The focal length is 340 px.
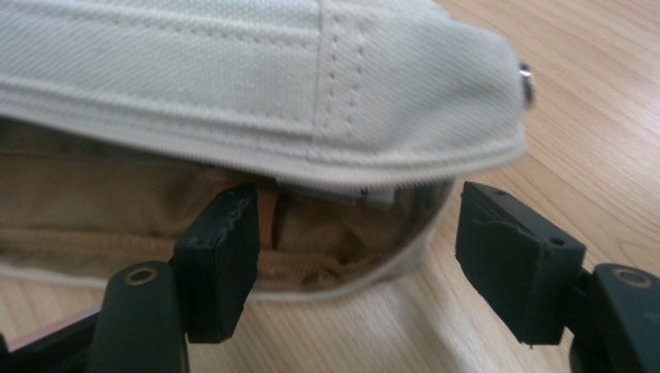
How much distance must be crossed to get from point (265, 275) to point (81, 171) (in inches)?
3.69

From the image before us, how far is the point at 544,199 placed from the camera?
0.461ft

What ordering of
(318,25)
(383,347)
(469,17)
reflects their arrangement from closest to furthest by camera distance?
(318,25), (383,347), (469,17)

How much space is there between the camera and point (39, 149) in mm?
147

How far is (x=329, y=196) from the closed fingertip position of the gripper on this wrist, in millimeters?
21

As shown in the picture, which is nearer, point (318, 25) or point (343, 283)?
point (318, 25)

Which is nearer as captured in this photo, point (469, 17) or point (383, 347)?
point (383, 347)

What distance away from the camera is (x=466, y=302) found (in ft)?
0.407

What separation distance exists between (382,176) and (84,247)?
0.120m

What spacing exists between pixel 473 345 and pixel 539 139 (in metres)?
0.096

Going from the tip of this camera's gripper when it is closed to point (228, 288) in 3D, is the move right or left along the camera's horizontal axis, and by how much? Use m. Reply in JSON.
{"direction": "left", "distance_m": 0.030}

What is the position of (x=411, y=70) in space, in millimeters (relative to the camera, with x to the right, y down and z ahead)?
(17, -24, 69)

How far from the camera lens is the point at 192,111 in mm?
75

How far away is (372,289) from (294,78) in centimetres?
8.6

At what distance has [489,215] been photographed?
8.2 centimetres

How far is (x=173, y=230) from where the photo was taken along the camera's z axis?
129 mm

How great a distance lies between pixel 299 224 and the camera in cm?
12.8

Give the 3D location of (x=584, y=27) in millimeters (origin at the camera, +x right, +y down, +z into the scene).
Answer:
(138, -86, 182)

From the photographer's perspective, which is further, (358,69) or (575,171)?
(575,171)

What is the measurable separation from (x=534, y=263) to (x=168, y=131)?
0.085 m

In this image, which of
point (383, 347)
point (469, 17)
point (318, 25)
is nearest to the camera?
point (318, 25)

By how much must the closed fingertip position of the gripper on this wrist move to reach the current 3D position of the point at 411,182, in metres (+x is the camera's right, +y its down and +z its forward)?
(0.010, -0.007, -0.037)

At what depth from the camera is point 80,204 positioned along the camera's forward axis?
13.7 cm

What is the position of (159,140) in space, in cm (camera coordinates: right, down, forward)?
(-4.0, -1.1, 8.0)

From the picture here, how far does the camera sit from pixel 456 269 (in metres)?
0.129

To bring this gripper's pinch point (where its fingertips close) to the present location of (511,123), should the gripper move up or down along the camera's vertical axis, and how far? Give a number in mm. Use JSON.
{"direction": "up", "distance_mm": 21}

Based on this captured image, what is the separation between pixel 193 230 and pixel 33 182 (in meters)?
0.120
